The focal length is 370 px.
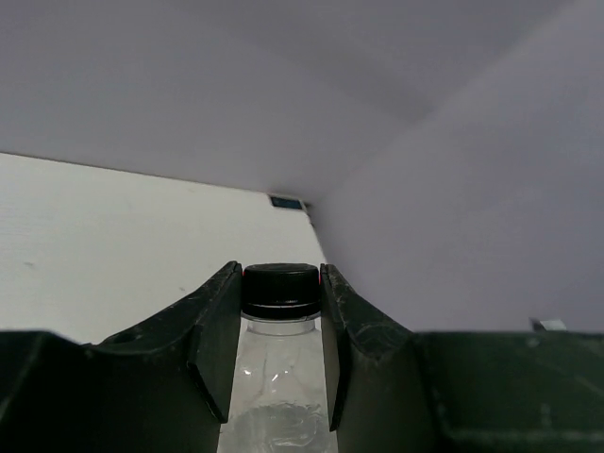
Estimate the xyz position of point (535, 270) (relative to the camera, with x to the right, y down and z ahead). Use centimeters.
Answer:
(43.2, 7.2, 65.8)

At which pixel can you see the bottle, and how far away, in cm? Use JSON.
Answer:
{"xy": [280, 378], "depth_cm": 12.7}

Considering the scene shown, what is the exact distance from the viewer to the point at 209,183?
0.741 metres

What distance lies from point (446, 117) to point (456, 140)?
0.055m

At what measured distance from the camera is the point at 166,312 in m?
0.094

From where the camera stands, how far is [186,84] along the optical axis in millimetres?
510

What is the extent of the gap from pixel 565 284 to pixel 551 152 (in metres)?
0.233

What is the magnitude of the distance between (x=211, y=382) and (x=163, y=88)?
49.7 cm

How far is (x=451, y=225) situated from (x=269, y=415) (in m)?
0.720

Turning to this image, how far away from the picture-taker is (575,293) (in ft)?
2.031

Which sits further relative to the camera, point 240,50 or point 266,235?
point 266,235

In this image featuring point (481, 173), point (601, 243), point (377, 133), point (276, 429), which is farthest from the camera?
point (377, 133)

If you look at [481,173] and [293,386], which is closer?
[293,386]

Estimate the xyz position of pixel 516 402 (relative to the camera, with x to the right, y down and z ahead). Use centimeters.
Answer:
(1.8, 1.4, 3.0)

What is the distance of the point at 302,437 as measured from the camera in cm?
12.0

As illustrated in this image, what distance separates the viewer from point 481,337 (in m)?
0.034

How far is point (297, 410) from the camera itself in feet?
0.403

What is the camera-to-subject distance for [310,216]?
0.998 metres
